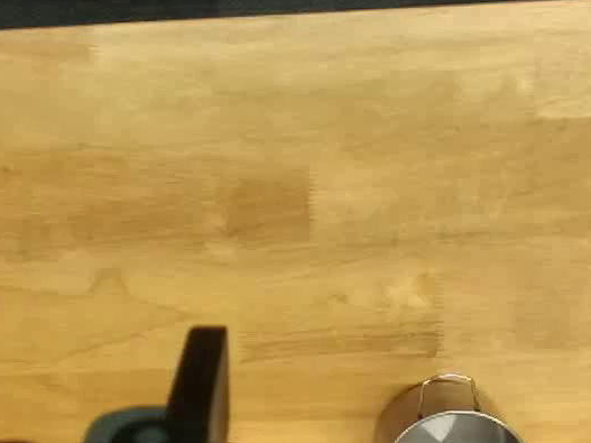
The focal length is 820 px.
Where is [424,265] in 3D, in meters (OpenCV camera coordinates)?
(0.083, 0.029, 0.532)

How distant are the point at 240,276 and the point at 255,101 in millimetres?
112

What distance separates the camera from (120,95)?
520 millimetres

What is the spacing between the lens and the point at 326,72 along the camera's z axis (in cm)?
51.5

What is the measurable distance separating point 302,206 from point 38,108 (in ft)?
0.580

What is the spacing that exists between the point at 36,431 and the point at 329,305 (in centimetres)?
21.9

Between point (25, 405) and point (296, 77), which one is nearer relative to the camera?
point (296, 77)

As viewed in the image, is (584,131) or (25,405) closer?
(584,131)

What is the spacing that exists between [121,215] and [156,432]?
0.430 m

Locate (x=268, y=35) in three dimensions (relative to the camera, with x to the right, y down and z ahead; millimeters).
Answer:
(-17, -114, 513)

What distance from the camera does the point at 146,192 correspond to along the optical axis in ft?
1.736

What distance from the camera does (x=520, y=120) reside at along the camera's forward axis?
51.6 centimetres

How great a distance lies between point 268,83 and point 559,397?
0.922 feet

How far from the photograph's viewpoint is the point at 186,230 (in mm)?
532

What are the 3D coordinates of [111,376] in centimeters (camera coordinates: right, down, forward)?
(-12.4, 10.5, 54.9)

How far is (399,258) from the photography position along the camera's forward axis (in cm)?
53.1

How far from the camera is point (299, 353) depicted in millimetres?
543

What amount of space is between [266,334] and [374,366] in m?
0.075

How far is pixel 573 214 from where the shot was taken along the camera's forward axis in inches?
20.63

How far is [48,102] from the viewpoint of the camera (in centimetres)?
52.2
